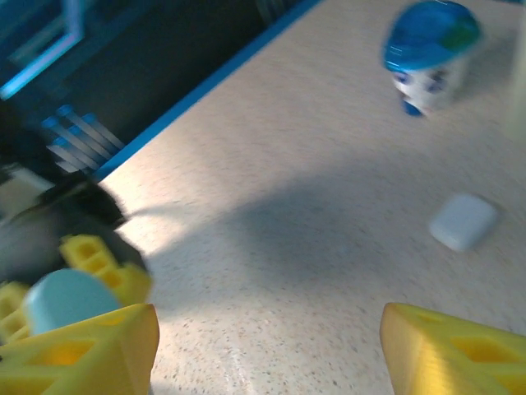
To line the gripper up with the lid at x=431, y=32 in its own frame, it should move 18.3 centimetres right and 8.3 centimetres up.
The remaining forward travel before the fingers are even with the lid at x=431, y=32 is 33.2 centimetres.
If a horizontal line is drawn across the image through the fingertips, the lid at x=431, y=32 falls above it.
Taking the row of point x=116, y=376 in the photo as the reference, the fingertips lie above it.
